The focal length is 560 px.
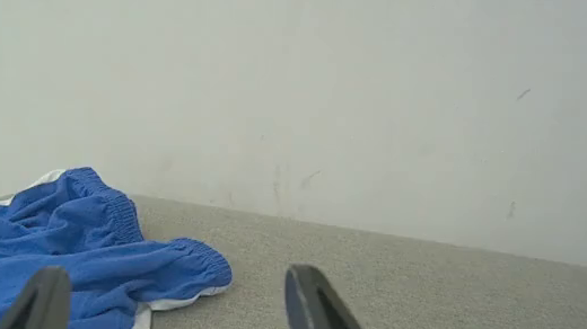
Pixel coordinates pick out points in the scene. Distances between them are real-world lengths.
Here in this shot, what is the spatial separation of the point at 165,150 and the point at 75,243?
30.7 centimetres

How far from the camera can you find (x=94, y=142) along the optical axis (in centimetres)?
69.3

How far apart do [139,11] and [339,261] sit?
369mm

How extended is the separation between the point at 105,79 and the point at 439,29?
375 millimetres

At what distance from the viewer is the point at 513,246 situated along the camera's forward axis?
2.257ft

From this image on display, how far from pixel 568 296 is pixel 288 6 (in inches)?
14.85

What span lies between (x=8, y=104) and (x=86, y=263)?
1.496 feet

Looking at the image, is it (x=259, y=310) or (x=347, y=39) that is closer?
(x=259, y=310)

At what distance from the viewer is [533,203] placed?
669 mm

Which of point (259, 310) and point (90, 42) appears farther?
point (90, 42)

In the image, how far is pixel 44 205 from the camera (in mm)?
410

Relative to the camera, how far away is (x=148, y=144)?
27.03 inches

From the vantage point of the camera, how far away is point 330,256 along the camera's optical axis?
46.7cm

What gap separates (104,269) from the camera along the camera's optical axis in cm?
32.6

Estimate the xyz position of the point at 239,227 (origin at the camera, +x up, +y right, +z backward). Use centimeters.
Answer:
(-5.7, -4.8, -50.3)

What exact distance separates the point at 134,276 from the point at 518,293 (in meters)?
0.287

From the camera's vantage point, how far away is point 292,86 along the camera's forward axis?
2.117 feet

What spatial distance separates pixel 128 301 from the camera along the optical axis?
324 mm

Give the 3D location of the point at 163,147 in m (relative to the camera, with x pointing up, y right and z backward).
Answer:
(0.022, -0.162, -0.686)

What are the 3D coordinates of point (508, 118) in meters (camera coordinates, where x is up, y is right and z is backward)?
(0.046, 0.221, -0.637)
